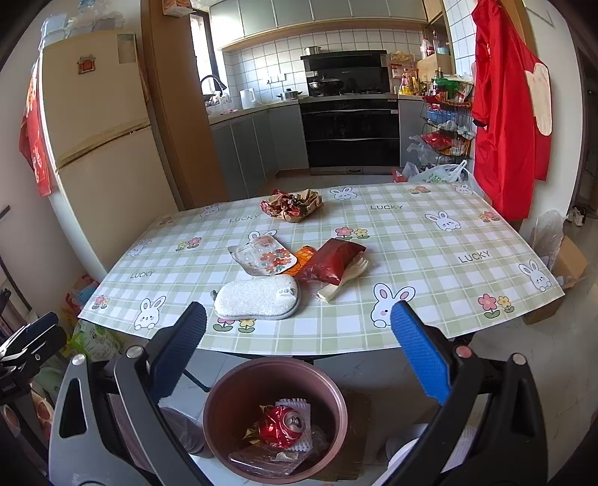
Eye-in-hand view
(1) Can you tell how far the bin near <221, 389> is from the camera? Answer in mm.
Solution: approximately 359 mm
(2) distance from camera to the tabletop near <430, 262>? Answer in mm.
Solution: approximately 404 mm
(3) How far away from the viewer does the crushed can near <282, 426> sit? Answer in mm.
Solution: approximately 320 mm
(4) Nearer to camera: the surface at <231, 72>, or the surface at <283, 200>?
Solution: the surface at <283, 200>
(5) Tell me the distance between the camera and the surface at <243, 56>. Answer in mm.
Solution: approximately 2076 mm
